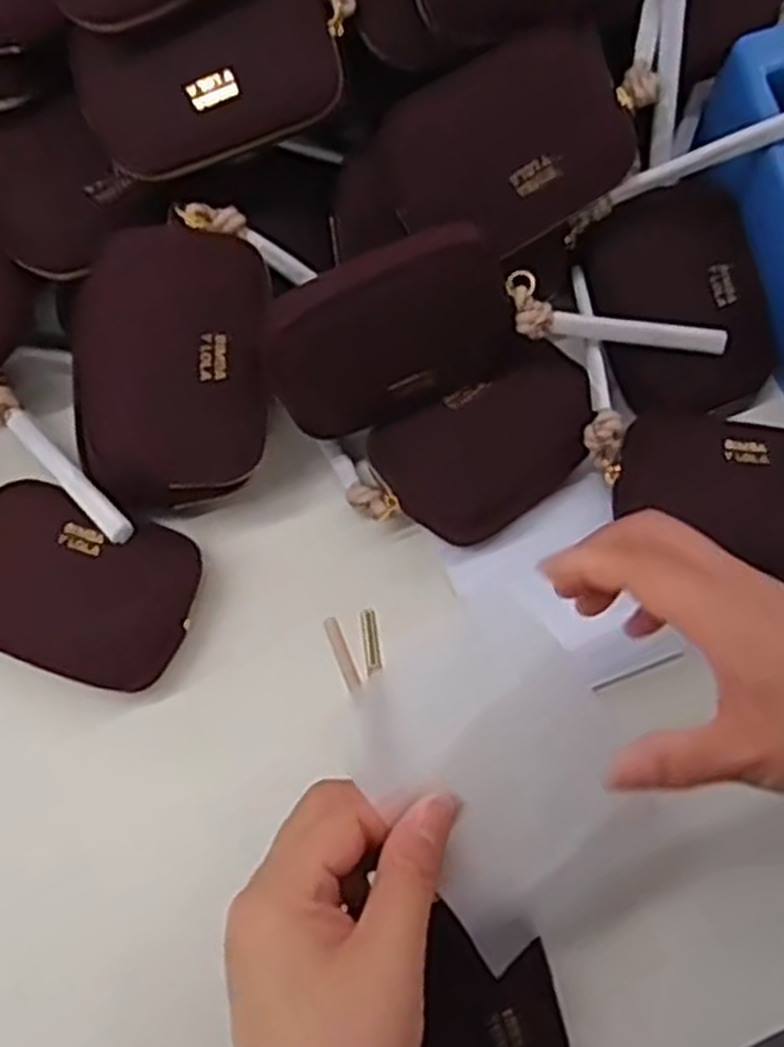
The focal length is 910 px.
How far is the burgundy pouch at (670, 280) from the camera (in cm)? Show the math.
Endpoints: (654, 192), (724, 416)
Real size ≈ 12.2 cm
Size in pixels = √((724 - 654)² + (416 - 192)²) = 235 px
Distance = focal length × real size / size in pixels = 910 × 12.2 / 235 = 47.2 cm
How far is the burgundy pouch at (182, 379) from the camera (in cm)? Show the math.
Endpoints: (177, 211), (177, 507)
Real size ≈ 13.9 cm
Size in pixels = 507 - 211 = 296 px
Distance = focal length × real size / size in pixels = 910 × 13.9 / 296 = 42.7 cm
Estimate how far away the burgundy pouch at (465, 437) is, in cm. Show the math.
Endpoints: (382, 482), (588, 381)
Real size ≈ 11.5 cm
Size in pixels = √((588 - 382)² + (482 - 381)²) = 229 px
Distance = focal length × real size / size in pixels = 910 × 11.5 / 229 = 45.7 cm
